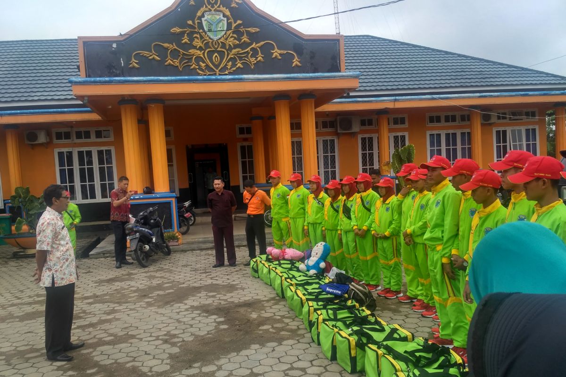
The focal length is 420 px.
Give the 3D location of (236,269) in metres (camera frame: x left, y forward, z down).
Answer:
(0.83, 7.50, 1.44)

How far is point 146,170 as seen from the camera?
37.6 feet

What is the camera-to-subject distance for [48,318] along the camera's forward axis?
4.11 metres

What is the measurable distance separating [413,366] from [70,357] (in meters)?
3.19

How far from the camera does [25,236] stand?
9922 mm

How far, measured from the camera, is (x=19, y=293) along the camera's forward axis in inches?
263

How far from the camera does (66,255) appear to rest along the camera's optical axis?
4184 millimetres

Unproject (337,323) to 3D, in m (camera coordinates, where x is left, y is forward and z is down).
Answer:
(-0.50, 3.83, 1.24)

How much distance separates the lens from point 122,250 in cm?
821

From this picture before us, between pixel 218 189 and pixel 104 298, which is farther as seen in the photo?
pixel 218 189

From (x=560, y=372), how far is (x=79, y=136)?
1370cm

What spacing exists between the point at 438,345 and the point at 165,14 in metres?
9.01

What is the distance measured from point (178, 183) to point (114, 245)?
540cm

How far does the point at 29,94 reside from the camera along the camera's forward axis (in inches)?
484

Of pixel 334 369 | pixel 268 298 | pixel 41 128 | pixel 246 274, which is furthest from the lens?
pixel 41 128

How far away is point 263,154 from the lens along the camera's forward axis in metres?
13.5

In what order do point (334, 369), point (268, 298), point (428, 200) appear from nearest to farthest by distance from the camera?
point (334, 369) → point (428, 200) → point (268, 298)

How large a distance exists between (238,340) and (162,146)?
21.8 feet

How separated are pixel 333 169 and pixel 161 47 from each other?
6733 millimetres

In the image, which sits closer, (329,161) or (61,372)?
(61,372)

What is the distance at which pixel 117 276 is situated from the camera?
7.41 m

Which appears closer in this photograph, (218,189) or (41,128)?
(218,189)

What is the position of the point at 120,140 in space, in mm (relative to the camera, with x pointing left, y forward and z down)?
(4935, 12797, -1458)
